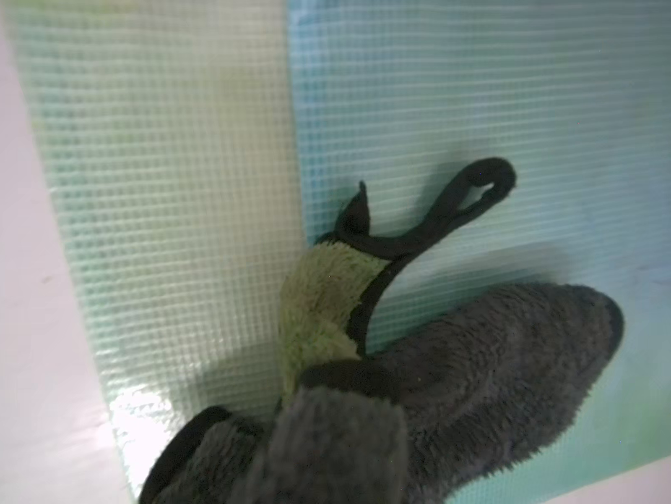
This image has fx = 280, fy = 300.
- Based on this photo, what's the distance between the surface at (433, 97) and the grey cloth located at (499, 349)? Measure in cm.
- 8.6 cm.
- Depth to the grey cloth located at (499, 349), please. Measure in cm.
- 10.5 cm.
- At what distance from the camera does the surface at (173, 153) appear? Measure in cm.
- 8.4 cm.
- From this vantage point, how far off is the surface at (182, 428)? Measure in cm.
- 9.2 cm.
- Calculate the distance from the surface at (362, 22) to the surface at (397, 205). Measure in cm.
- 5.6 cm.
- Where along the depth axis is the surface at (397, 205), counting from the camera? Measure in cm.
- 10.6 cm.
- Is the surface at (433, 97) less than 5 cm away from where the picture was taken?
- No.
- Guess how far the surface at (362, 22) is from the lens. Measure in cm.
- 9.1 cm.
